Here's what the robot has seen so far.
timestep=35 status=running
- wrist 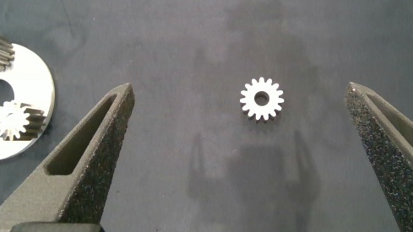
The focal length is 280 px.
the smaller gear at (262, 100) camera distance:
28.1 centimetres
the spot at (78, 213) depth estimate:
7.8 centimetres
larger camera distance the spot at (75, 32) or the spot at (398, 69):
the spot at (75, 32)
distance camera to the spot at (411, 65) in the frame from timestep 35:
27.5 centimetres
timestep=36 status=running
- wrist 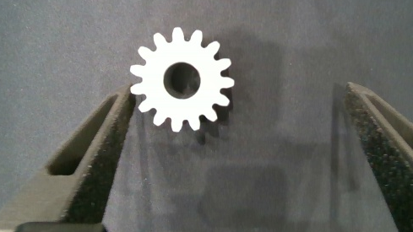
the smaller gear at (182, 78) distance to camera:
13.1 centimetres
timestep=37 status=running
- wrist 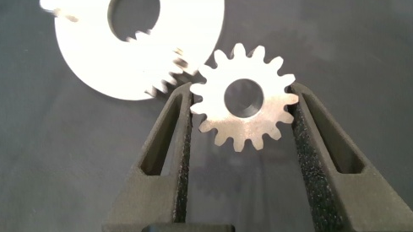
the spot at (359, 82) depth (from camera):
18.5 centimetres
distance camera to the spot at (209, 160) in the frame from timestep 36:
14.2 centimetres
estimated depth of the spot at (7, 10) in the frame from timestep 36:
13.0 centimetres
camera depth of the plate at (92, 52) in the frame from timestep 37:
21.6 centimetres
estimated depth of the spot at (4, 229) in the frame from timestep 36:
6.5 centimetres
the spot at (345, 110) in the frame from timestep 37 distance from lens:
18.7 centimetres
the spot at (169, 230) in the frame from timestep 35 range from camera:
28.9 centimetres
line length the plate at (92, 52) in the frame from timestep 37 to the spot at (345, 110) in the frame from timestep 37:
19.4 centimetres
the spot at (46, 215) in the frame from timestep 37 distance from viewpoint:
23.6 centimetres
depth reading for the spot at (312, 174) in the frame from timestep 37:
8.9 centimetres
